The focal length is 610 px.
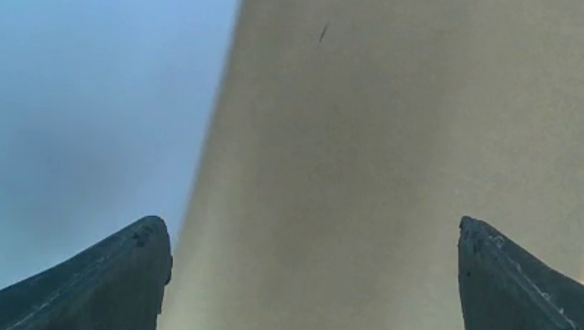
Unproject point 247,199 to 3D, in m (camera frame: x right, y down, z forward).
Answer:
(-0.025, 0.020, 0.357)

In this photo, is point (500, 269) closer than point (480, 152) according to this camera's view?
Yes

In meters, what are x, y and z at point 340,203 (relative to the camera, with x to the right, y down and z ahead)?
(0.028, 0.022, 0.349)

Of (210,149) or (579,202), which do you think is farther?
(210,149)

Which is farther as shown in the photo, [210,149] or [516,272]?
[210,149]

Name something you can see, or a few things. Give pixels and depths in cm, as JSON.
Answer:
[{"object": "brown backing board", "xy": [403, 106], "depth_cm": 34.8}]

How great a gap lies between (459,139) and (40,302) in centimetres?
28.2

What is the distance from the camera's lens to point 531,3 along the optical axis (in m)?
0.341

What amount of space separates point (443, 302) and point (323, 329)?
69 mm

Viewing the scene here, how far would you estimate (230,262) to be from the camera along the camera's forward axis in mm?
356

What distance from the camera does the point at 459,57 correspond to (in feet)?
1.132

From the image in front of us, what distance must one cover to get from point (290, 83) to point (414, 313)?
149 millimetres

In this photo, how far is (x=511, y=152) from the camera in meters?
0.336

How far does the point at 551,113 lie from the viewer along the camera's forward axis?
33.4 cm

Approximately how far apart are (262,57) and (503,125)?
5.69 inches

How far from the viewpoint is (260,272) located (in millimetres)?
353

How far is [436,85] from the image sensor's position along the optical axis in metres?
0.346

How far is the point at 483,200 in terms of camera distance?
0.336 metres
